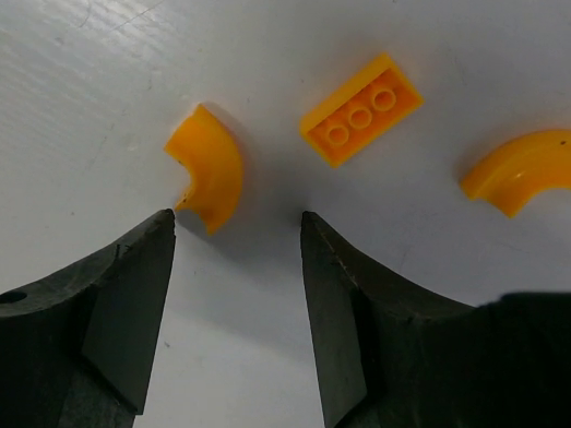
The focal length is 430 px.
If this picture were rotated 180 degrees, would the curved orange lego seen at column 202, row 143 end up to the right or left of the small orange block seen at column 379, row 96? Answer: Right.
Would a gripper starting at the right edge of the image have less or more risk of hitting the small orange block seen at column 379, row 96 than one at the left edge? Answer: More.
